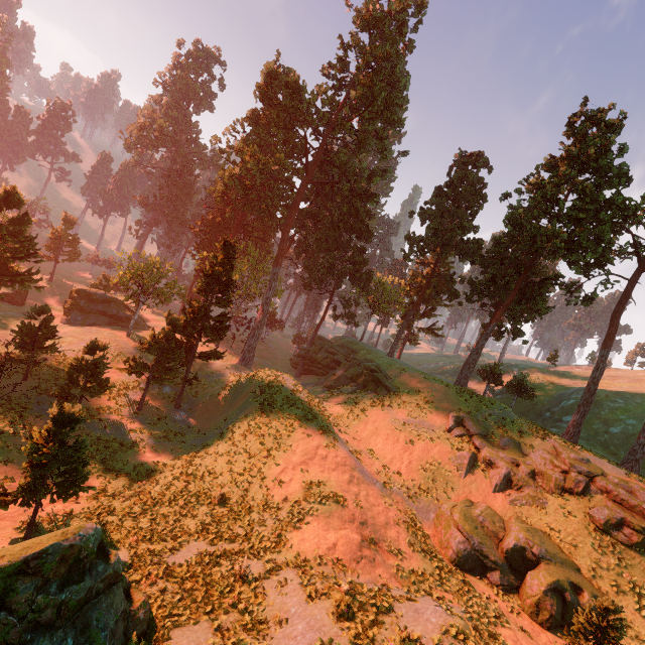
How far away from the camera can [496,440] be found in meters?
25.5

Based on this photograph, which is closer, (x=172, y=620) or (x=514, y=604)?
(x=172, y=620)

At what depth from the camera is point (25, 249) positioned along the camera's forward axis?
91.7 ft

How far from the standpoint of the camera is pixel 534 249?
119ft

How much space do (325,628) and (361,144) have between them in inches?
1778

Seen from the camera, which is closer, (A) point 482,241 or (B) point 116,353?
(B) point 116,353

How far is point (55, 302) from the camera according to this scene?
45875 mm

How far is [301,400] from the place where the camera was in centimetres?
2673

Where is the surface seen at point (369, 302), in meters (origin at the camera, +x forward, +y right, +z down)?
(52.75, 7.67, -3.21)

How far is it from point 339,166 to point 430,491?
1509 inches

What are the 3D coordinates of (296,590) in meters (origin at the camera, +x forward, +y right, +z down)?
(12.02, -0.96, 9.97)

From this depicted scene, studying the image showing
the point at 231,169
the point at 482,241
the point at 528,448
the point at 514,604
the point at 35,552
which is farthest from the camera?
the point at 482,241

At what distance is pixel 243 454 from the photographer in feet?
70.2

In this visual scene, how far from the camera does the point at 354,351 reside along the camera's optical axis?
46.8 m

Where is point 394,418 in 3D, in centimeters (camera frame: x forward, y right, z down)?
(2805, 627, 837)

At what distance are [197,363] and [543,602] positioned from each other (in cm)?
3574

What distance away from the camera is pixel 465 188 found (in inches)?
1642

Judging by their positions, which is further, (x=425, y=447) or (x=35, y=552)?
(x=425, y=447)

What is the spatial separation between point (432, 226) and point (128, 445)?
41886mm

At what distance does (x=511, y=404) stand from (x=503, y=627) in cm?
3335

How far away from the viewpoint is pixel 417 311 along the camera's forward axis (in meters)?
57.5

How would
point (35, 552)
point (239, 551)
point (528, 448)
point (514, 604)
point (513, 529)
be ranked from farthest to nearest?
1. point (528, 448)
2. point (513, 529)
3. point (514, 604)
4. point (239, 551)
5. point (35, 552)

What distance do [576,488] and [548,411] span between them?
74.9 ft
